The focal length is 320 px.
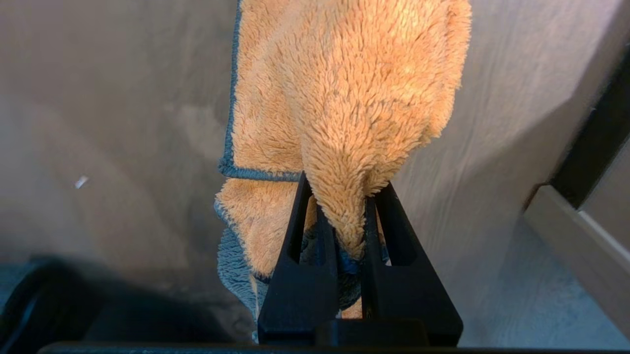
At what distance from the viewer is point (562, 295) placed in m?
0.62

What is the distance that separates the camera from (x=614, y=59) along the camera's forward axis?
0.33 meters

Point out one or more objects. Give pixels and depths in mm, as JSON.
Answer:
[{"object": "floor", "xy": [99, 123], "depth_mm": 329}]

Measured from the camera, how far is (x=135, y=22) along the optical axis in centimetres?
27.8

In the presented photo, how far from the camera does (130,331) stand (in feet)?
1.41

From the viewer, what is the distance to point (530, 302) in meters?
0.63

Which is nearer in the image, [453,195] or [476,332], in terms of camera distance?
[453,195]

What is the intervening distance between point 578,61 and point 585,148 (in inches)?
4.08

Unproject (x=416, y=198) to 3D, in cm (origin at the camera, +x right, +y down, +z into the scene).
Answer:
(14.0, 3.1, 43.2)

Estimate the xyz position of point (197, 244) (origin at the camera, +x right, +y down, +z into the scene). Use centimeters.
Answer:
(-16.5, 9.7, 44.5)

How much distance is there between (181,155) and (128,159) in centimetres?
6.0

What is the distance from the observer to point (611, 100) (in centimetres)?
33.7

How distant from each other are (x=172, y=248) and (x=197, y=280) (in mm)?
79

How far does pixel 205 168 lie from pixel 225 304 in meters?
0.28

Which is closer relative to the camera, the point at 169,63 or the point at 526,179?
the point at 169,63

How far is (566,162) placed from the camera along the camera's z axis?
393 mm

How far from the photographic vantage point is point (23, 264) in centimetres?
44.1

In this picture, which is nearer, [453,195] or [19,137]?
[19,137]
